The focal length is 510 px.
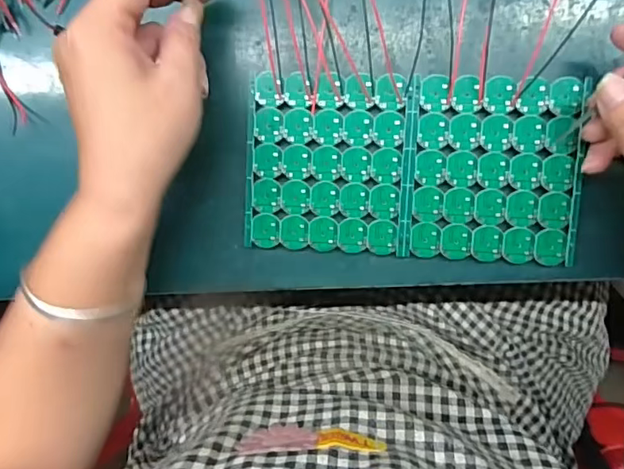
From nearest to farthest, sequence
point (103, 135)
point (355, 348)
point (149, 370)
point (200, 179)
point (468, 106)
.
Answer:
point (103, 135) < point (468, 106) < point (200, 179) < point (355, 348) < point (149, 370)

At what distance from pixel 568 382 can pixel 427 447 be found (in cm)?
27.1

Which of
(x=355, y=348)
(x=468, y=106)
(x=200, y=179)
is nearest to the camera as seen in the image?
(x=468, y=106)

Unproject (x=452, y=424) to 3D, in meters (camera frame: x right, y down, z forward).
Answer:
(0.086, 0.116, 0.310)

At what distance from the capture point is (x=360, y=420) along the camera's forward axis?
0.900ft

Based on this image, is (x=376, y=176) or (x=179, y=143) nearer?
(x=179, y=143)

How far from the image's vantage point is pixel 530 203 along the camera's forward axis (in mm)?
305

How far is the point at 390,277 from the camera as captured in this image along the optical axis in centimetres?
32.9

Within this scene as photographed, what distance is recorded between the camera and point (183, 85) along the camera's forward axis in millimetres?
257

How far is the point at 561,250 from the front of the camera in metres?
0.306

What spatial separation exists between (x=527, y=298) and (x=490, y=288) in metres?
0.032

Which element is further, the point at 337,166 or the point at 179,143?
the point at 337,166

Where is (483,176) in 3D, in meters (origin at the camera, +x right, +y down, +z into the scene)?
(0.103, -0.035, 0.307)

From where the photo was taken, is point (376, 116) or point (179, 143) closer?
point (179, 143)

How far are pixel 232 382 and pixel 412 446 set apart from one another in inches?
6.78

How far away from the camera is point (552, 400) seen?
17.75 inches

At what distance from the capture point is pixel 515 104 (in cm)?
29.9

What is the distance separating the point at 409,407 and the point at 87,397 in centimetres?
20.0

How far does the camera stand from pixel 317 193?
32.0 cm

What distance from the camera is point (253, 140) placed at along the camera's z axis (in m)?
0.320

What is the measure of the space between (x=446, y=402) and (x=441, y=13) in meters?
0.237

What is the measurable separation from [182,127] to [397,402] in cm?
20.8

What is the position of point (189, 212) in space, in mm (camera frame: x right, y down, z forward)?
(-83, -15, 344)
